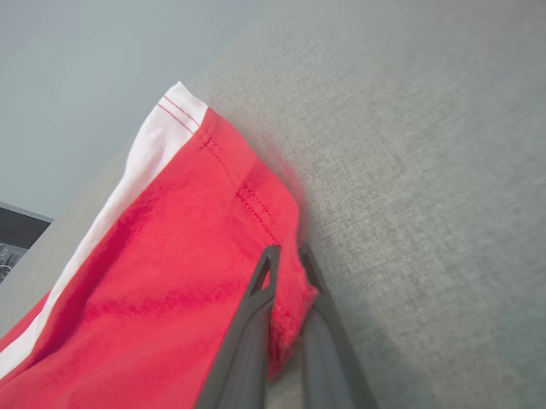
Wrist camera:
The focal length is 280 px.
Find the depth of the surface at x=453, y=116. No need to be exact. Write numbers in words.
Ninety-five millimetres

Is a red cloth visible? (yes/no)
Yes

